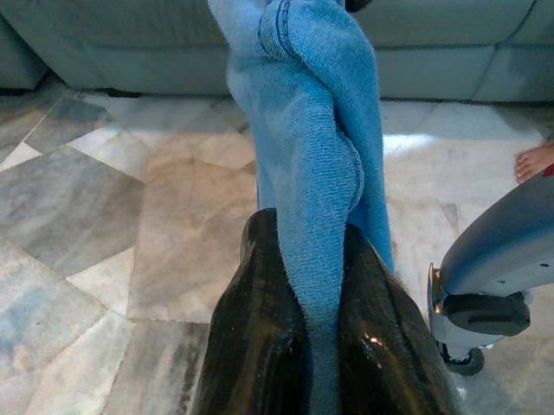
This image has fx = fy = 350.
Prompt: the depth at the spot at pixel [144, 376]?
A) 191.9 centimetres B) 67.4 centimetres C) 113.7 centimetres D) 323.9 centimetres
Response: B) 67.4 centimetres

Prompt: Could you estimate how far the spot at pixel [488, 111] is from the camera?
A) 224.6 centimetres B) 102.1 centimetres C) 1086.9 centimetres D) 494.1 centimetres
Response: B) 102.1 centimetres

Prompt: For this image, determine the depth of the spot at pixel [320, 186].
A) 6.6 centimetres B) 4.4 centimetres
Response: A) 6.6 centimetres

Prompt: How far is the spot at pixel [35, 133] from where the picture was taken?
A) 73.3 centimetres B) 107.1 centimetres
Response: B) 107.1 centimetres

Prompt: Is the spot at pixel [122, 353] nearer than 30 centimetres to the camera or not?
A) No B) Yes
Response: A) No

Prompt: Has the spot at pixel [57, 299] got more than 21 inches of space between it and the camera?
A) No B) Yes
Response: B) Yes

